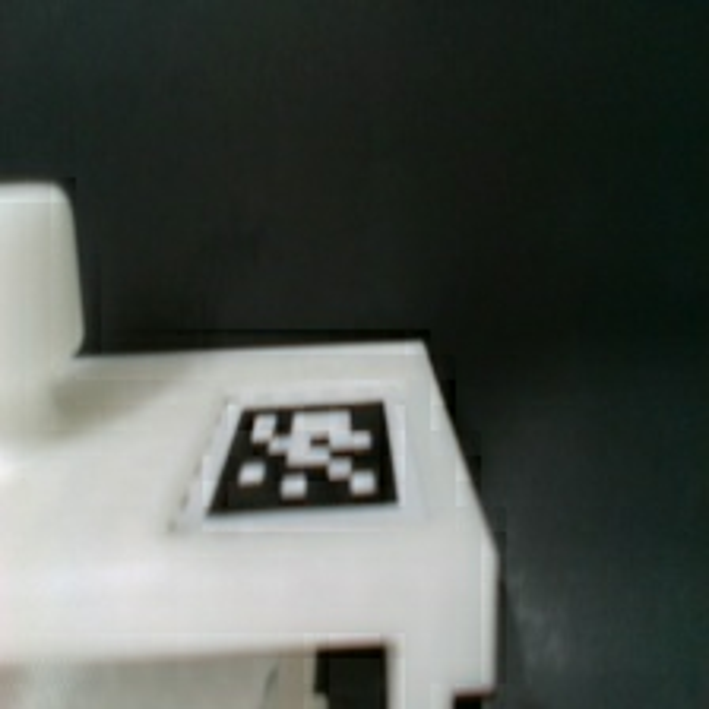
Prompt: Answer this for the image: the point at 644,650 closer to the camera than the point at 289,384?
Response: no

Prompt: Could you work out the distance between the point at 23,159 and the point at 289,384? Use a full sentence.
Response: The 3D distance between the point at 23,159 and the point at 289,384 comes to 5 centimeters.

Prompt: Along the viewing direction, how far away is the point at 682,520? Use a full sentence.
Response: The distance from the camera to the point at 682,520 is 10 centimeters.

